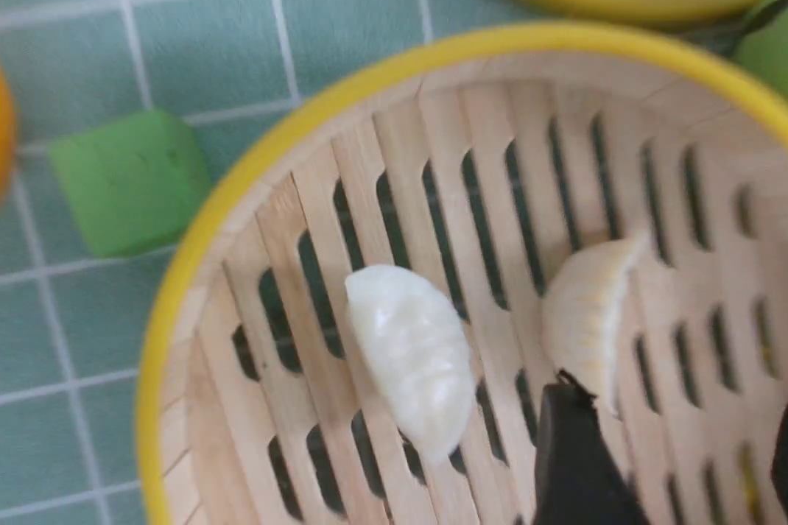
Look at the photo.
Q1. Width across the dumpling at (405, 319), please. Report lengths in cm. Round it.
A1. 3

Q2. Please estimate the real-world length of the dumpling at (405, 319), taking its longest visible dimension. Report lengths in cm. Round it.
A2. 7

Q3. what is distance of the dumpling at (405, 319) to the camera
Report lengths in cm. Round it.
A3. 21

